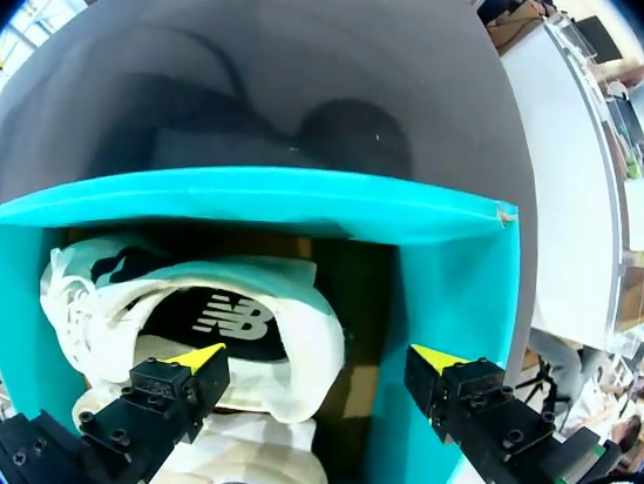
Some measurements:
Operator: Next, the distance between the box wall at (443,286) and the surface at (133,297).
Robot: Approx. 16.2 centimetres.
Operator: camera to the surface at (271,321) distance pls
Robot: Approx. 15.5 centimetres.
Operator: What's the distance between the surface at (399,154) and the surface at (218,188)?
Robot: Approx. 19.7 centimetres.
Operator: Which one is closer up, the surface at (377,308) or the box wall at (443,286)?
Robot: The box wall at (443,286).
